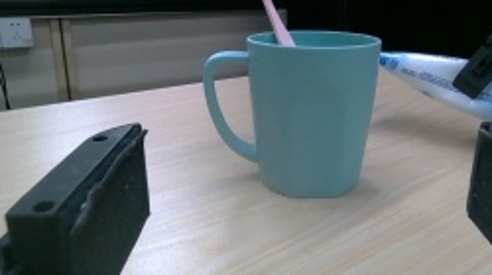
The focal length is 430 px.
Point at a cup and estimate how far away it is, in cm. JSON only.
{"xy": [313, 77], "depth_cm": 24.8}
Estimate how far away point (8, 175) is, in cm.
31.3
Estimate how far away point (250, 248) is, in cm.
23.1
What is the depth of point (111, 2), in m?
1.230
